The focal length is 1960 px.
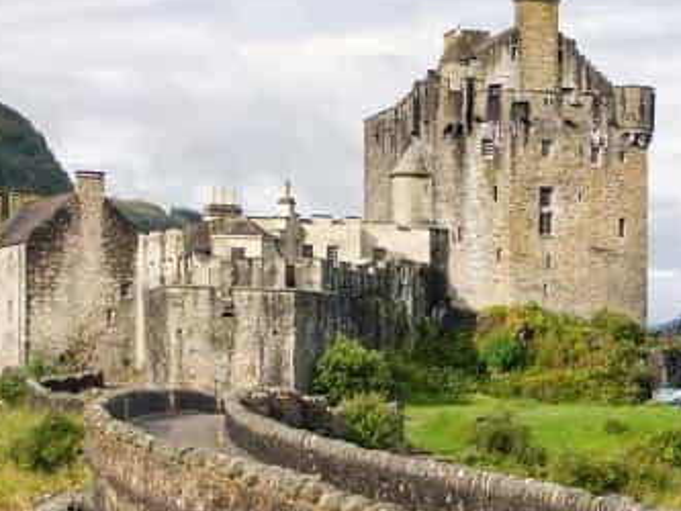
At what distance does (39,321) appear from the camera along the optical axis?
65.1m

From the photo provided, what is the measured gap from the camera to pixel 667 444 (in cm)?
4879

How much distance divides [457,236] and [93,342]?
13175 millimetres

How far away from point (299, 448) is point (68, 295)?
127 ft

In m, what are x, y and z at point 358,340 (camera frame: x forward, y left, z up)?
(59.43, -0.56, -2.58)

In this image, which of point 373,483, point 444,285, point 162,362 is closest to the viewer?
point 373,483

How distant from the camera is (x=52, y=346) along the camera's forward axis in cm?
6519

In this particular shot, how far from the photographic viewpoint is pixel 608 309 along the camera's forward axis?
225ft

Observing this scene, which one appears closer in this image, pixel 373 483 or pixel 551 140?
pixel 373 483

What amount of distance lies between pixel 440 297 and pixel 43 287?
532 inches

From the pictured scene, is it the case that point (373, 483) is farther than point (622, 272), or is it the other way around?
point (622, 272)

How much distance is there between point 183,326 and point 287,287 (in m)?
3.19

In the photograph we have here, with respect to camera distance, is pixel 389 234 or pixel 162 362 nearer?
pixel 162 362

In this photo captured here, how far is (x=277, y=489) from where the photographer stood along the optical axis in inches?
729

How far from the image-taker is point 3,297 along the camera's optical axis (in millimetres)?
67572

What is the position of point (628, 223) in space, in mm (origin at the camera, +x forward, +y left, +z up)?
(69464, -10291, 1143)

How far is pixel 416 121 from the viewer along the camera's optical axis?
233 feet

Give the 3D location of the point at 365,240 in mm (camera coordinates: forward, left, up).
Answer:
(67469, -848, 527)

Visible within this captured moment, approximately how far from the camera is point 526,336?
6461 cm

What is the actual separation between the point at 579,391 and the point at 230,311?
1213 cm

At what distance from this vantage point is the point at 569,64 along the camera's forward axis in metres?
70.4

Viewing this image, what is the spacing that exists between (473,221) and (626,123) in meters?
6.55

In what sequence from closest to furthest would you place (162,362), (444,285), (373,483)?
(373,483) < (162,362) < (444,285)
